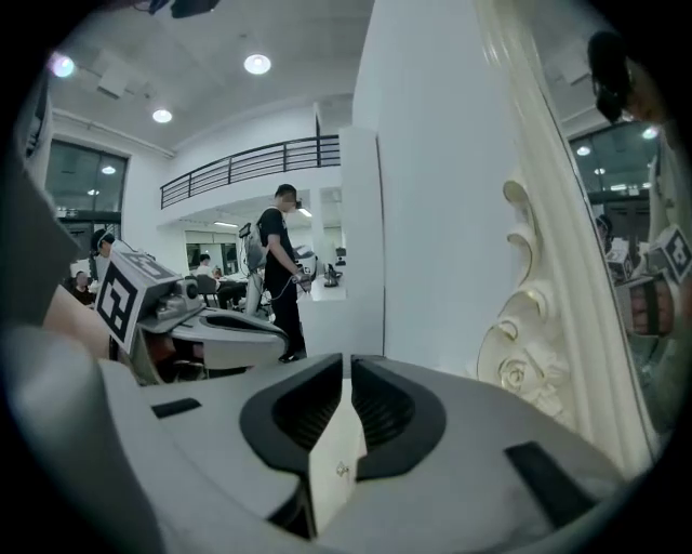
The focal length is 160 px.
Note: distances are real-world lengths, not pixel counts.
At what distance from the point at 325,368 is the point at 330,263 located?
1313 mm

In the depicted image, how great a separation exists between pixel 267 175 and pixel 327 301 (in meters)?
3.49

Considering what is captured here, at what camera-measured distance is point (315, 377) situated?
0.245ft

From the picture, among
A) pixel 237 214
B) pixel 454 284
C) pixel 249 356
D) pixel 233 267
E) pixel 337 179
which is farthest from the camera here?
pixel 233 267

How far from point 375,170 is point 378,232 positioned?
0.40 metres

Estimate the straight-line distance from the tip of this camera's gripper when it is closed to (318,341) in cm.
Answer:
113.7

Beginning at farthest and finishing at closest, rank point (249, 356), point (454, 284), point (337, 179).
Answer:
point (337, 179) > point (454, 284) > point (249, 356)

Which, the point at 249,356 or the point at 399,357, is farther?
the point at 399,357

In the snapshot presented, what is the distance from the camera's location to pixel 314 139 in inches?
119.55

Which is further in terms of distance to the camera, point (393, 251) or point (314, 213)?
point (314, 213)

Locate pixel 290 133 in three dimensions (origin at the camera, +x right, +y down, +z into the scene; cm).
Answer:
(-134.3, -330.7, 300.7)

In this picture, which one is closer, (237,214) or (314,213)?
(314,213)

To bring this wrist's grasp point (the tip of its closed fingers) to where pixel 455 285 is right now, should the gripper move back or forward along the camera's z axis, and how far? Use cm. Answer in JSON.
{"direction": "forward", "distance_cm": 21.5}

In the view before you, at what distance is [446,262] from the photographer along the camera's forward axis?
0.36 m

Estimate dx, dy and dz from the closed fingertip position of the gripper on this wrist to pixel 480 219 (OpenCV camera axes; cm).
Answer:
(23.8, -14.9, 12.2)

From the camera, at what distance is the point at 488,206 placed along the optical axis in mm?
205

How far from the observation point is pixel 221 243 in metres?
4.96

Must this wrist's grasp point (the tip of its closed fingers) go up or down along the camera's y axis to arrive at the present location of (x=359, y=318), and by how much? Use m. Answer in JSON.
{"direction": "down", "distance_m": 0.253}

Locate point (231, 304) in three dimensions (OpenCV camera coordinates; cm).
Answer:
(-214.9, 56.3, 263.7)

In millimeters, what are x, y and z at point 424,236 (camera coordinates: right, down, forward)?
(240, -118, 474)

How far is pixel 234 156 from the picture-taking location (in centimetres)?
301.1

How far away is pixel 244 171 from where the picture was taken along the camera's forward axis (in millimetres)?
3108

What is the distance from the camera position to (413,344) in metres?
0.58

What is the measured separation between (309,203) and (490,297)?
11.338 feet

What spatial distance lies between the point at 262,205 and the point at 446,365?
4529mm

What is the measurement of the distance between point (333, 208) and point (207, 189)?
3425 mm

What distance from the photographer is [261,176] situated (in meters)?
3.07
